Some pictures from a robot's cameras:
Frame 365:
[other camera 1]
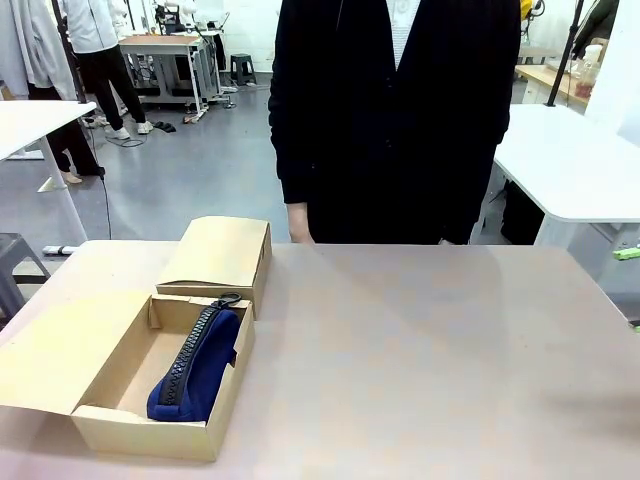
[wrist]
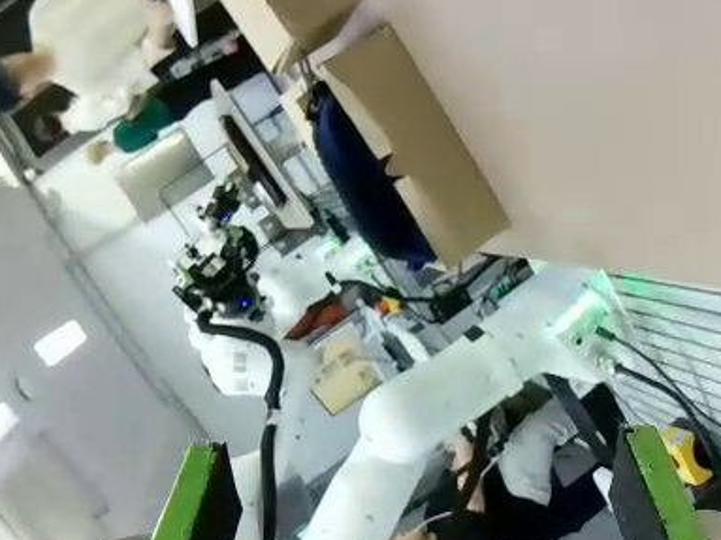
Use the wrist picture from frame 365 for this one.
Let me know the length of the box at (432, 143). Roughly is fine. 232 millimetres
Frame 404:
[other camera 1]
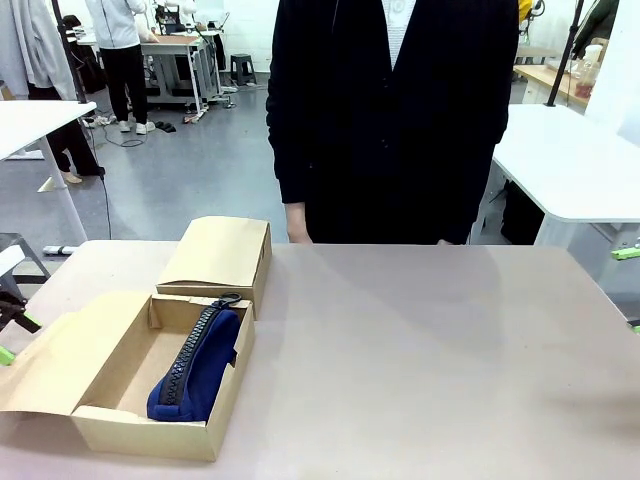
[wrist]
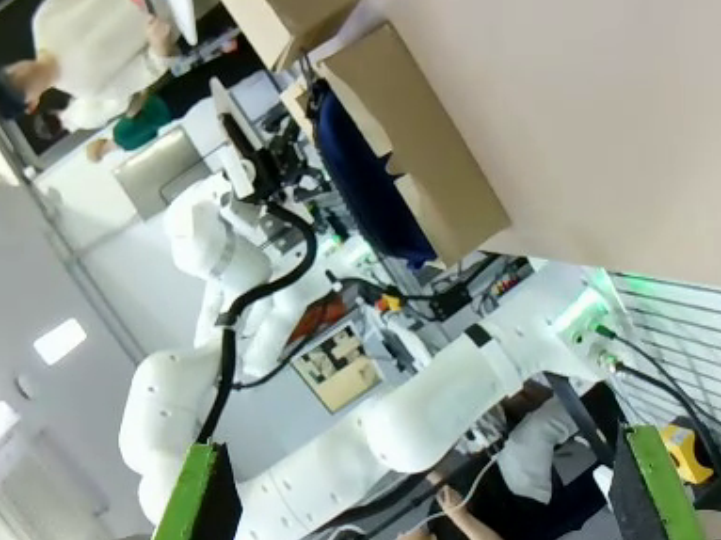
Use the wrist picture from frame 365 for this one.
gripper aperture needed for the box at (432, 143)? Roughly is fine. 74 millimetres
